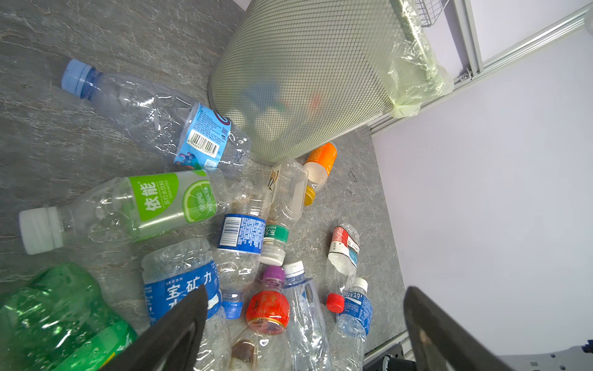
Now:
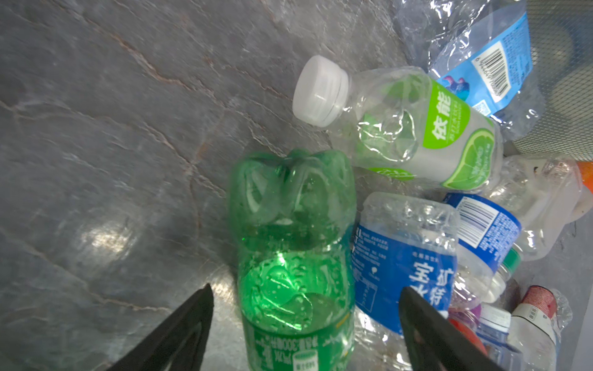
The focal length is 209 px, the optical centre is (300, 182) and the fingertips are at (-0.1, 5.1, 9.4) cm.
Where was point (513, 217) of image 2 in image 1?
[251, 215]
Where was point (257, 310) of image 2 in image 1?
out of view
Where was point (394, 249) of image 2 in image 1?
[155, 288]
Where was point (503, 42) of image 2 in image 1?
[195, 129]
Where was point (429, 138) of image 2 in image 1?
[146, 213]
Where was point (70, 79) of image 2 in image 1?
out of view
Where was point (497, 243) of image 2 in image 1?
[247, 235]
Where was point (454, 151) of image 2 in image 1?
[174, 208]
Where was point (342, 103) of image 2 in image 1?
[60, 228]
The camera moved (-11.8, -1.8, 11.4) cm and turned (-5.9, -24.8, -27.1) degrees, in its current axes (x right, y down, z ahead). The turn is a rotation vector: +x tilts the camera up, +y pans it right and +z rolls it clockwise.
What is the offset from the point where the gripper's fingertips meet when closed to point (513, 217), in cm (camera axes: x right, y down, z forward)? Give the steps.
Match in image 1: (251, 215)
Lens distortion: small
Without the rotation = (251, 215) rotated by (5.9, 24.8, 27.1) degrees = (335, 189)
Parallax in x = 335 - 513 = -178 px
Pixels from centre = 335 - 300 = 35 px
Depth = (focal length × move right - pixels from centre × move ahead) / parallax = (209 × (-11.8) - 35 × 11.4) / (-178) = (-2466.2 - 399) / (-178) = -2865.2 / (-178) = 16.1 cm
Right of the camera ≈ 16.5 cm
Down from the camera ≈ 2.5 cm
Offset = (right, down, depth) - fingertips = (16.5, 2.5, 16.1) - (-0.1, 5.1, 9.4) = (16.6, -2.6, 6.7) cm
If I closed now, would that point be between the fingertips? no
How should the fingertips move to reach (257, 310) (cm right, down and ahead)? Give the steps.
Match in image 1: out of view, so can't triangulate
Depth ≈ 9.2 cm
Right of the camera ≈ -1.9 cm
Down from the camera ≈ 5.3 cm
Offset = (right, down, depth) - fingertips = (-1.9, 5.3, 9.2) - (-0.1, 5.1, 9.4) = (-1.8, 0.2, -0.2) cm
If I closed now, would that point be between the fingertips? yes
